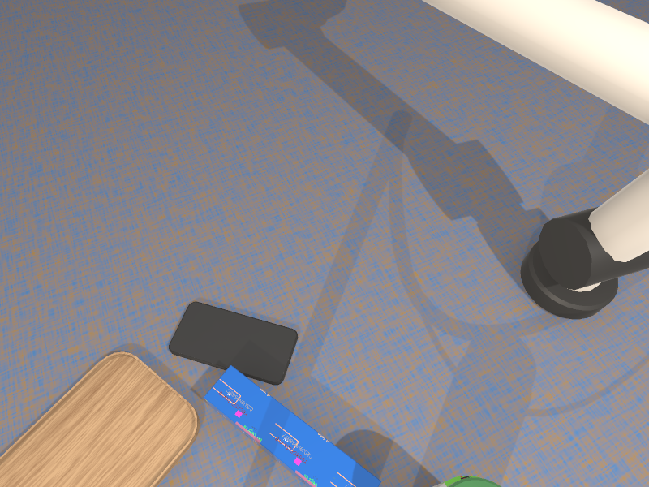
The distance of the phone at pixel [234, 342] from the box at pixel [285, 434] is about 13.2 centimeters.
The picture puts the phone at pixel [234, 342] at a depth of 54.9 centimeters.
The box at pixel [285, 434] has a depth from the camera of 46.3 centimeters.
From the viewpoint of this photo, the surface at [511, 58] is 86.8 centimeters away.
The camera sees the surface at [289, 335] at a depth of 55.5 centimeters.
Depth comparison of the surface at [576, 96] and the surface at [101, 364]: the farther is the surface at [576, 96].
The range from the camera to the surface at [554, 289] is 56.5 centimeters.
